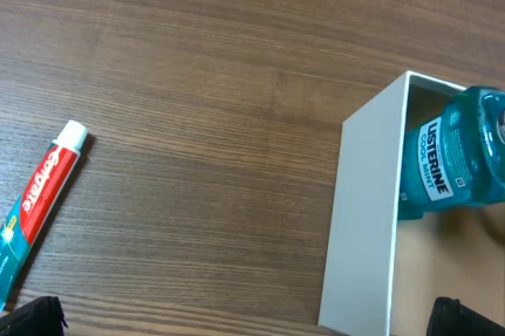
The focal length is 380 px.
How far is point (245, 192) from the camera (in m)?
0.33
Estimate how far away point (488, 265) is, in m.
0.36
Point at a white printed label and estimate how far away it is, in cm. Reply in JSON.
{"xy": [436, 182], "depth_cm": 25.2}
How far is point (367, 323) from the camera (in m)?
0.24
